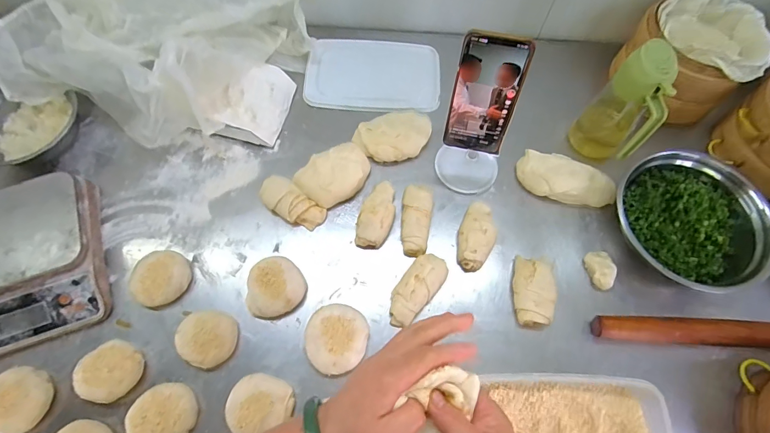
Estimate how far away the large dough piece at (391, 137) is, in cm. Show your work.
Opposite edges: (352, 137), (430, 137)
Actual span ≈ 12.2 cm
Span in the image = 430 - 352 = 78 px
Focal length ≈ 410 px
Depth = focal length · actual span / span in the image = 410 · 12.2 / 78 = 64.1 cm
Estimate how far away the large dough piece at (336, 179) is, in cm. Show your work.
Opposite edges: (309, 198), (360, 148)
Actual span ≈ 10.6 cm
Span in the image = √((360 - 309)² + (198 - 148)²) = 71 px
Depth = focal length · actual span / span in the image = 410 · 10.6 / 71 = 61.2 cm
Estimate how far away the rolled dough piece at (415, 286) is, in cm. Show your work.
Opposite edges: (442, 259), (391, 325)
Actual span ≈ 11.2 cm
Span in the image = √((442 - 391)² + (325 - 259)²) = 83 px
Depth = focal length · actual span / span in the image = 410 · 11.2 / 83 = 55.3 cm
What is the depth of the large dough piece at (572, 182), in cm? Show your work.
Opposite edges: (515, 165), (615, 193)
Actual span ≈ 15.7 cm
Span in the image = √((615 - 515)² + (193 - 165)²) = 104 px
Depth = focal length · actual span / span in the image = 410 · 15.7 / 104 = 61.9 cm
